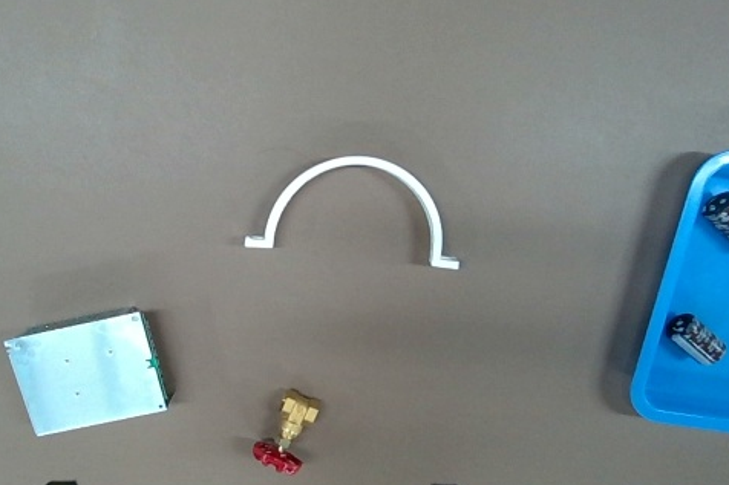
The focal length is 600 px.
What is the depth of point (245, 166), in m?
0.55
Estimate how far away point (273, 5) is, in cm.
51.7
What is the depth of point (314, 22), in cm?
52.1
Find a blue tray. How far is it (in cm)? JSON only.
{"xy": [726, 286], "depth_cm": 57.7}
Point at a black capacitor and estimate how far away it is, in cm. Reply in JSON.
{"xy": [686, 331], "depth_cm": 55.7}
